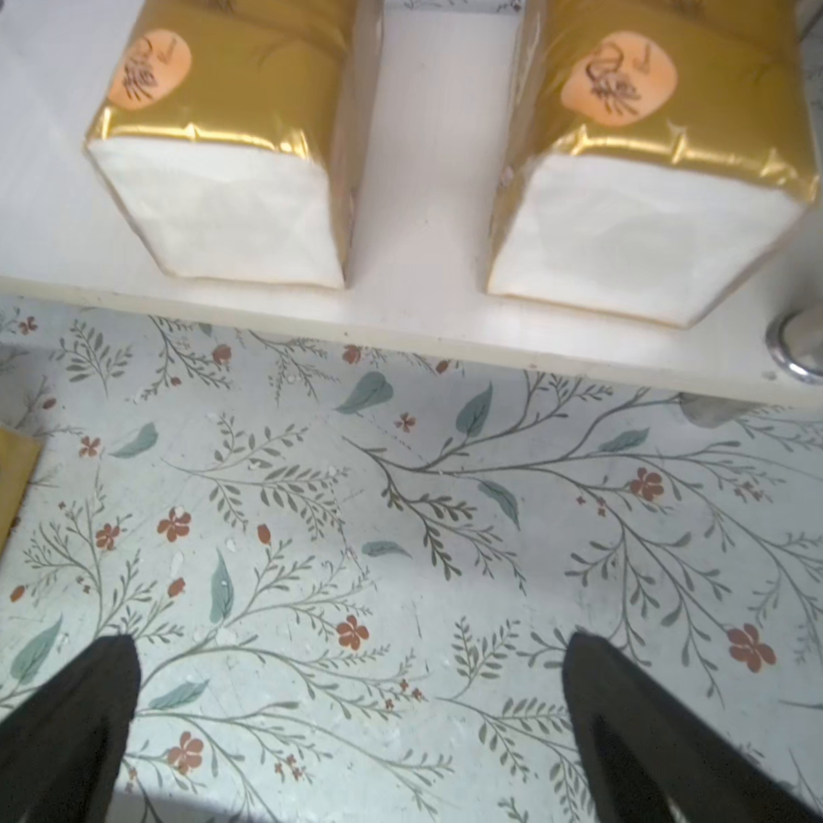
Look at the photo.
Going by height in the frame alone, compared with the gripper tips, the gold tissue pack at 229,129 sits higher.
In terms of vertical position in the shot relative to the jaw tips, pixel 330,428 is further up.
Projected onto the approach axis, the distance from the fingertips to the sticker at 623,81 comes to 10 cm.
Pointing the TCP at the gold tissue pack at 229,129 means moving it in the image up.
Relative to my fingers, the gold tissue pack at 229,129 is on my left.
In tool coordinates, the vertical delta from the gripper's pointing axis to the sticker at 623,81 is 11 cm up.
